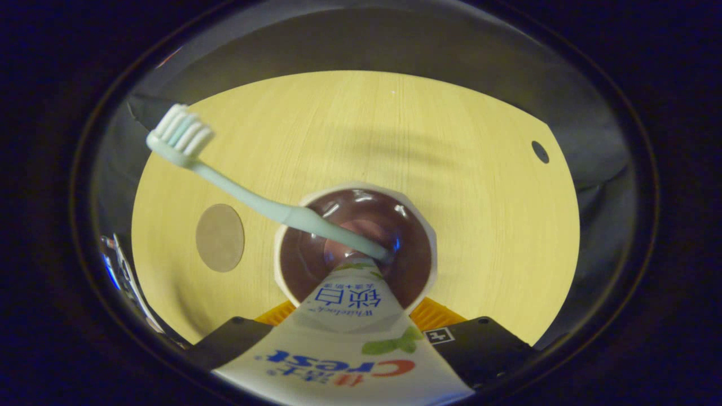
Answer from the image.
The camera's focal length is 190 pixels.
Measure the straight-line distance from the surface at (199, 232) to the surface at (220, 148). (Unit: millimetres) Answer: 145 millimeters.
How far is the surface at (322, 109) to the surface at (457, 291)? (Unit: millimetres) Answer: 305 millimeters.
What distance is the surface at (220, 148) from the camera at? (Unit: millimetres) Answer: 205 millimeters.
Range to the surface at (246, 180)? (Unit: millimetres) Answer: 193 millimeters.
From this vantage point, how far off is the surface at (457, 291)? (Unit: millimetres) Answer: 164 millimeters.
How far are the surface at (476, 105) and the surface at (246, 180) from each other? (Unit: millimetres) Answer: 377 millimeters.
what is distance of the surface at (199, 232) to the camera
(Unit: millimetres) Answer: 181 millimeters.
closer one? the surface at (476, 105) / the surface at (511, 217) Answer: The surface at (511, 217).
